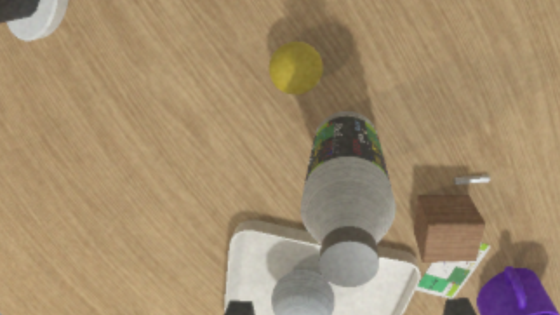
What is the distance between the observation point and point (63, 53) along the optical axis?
33.6 centimetres

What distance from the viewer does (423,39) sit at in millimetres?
281

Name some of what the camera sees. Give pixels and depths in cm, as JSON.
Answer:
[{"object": "tray", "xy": [353, 308], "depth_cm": 40.4}, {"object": "ball", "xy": [296, 68], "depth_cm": 26.7}, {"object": "mug", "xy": [508, 312], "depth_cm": 31.0}, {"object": "block", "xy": [447, 228], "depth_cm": 28.7}, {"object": "bottle", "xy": [346, 199], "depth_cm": 19.5}, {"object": "card", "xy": [449, 275], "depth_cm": 36.9}]

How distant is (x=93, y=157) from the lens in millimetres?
379

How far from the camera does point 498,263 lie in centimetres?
35.5

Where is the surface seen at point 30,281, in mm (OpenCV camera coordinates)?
(-426, 191, 499)

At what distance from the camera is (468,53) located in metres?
0.277

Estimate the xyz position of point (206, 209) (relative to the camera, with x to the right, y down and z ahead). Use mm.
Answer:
(-78, 53, 381)

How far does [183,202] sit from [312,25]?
220 millimetres

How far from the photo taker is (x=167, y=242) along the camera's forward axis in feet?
1.338

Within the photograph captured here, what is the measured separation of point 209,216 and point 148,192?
0.073m

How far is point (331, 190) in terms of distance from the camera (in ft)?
0.666

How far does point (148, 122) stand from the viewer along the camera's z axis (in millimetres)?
351
